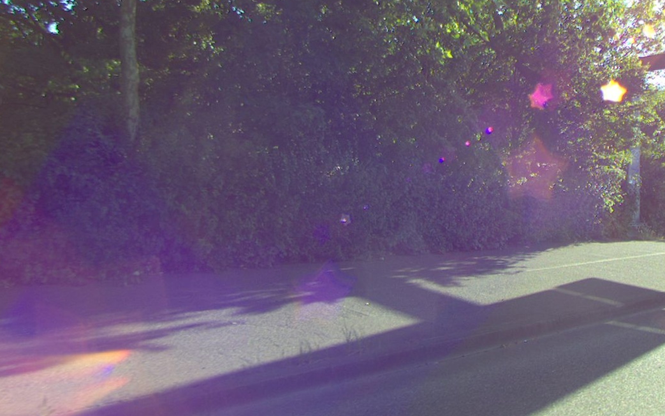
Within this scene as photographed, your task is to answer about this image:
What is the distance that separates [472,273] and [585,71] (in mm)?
6023

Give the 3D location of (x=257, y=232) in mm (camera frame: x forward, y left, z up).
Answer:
(9600, 1105, -346)

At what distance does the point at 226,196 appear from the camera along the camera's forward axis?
963cm

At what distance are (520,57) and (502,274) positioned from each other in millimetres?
6845

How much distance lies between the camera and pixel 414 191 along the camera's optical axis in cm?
1124

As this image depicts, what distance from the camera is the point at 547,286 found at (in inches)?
322

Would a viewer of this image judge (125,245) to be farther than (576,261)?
No

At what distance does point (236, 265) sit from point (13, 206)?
290cm

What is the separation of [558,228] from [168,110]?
841cm

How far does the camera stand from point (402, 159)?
11.5 meters

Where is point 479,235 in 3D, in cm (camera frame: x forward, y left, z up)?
(1205, -286, -52)

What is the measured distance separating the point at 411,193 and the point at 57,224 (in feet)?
18.8

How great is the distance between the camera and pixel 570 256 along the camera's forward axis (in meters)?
10.9

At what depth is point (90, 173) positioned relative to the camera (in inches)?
324

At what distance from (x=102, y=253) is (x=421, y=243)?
5.36 metres

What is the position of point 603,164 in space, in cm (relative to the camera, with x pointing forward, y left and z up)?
(1490, -660, 100)

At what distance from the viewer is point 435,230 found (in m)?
11.5

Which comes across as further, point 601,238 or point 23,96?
point 23,96

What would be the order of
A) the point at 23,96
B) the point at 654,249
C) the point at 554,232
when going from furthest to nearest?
the point at 23,96
the point at 554,232
the point at 654,249

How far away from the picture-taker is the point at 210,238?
9058 millimetres

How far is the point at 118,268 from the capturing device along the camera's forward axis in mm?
8597

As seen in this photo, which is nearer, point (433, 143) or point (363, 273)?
point (363, 273)

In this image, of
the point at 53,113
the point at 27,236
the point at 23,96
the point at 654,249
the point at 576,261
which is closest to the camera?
the point at 27,236
